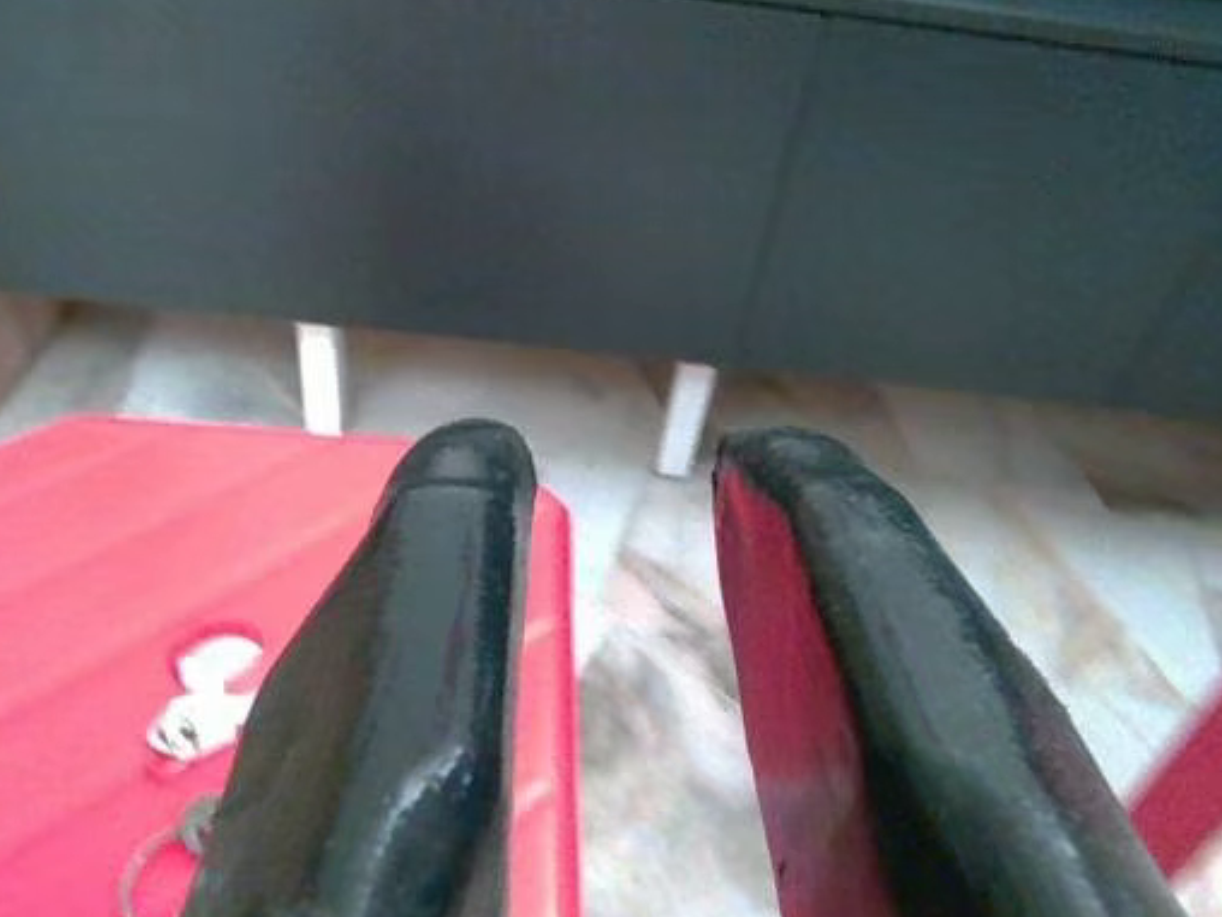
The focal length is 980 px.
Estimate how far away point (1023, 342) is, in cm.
90.7
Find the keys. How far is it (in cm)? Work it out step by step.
Location: (186, 732)
Edges: (181, 760), (235, 634)
Span in pixels = sqrt((235 - 181)^2 + (760 - 634)^2) = 137 px
Actual span: about 5.0 cm
Distance from the camera = focal length * actual span / span in pixels = 980 * 5.0 / 137 = 35.8 cm
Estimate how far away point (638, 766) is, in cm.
84.1
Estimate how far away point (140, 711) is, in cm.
33.8
